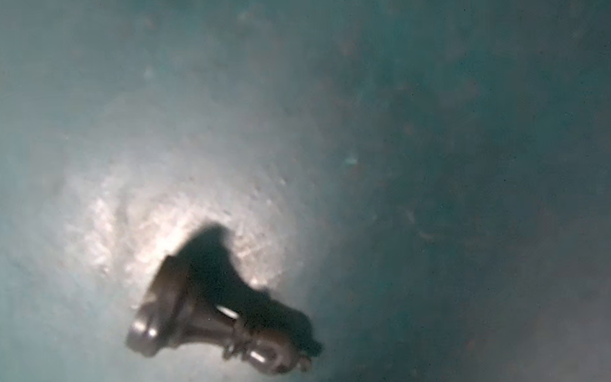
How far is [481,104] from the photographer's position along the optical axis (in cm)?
8.6

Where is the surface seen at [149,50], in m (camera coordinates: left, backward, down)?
(0.032, -0.092, -0.026)

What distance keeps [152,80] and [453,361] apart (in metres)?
0.09

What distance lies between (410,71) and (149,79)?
0.05 metres

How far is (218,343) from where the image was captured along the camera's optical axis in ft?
0.29

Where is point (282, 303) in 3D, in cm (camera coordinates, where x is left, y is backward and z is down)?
(0.5, -9.8, 2.4)

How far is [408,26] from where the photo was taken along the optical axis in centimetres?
8.6

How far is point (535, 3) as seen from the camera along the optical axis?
0.08 m

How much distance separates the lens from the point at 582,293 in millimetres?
90

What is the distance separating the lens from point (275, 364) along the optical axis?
0.09 metres

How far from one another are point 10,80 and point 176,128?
3.8 cm

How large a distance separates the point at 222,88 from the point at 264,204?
0.02m

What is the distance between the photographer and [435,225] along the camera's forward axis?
0.09 metres

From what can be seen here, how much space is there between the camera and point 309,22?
0.09 meters

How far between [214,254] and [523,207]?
0.07m

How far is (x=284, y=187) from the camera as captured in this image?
0.09 meters

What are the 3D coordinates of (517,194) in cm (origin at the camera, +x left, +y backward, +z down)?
(-4.2, -8.8, 0.1)
